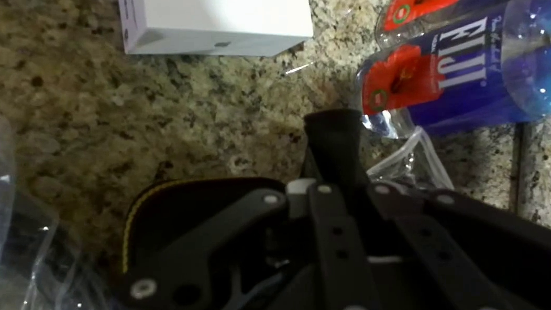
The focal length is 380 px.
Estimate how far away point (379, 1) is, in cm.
33.4
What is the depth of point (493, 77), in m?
0.211
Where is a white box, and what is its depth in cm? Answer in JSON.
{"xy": [195, 11], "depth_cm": 18.8}
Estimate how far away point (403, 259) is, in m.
0.097
